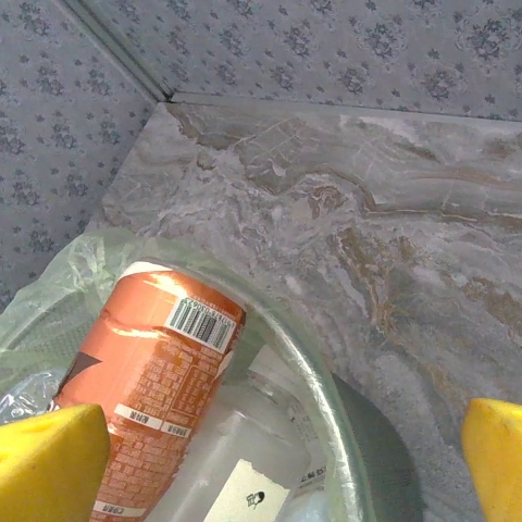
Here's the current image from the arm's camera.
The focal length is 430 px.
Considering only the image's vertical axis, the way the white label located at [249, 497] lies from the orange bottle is down.
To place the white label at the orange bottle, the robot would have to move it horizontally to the left in the image.
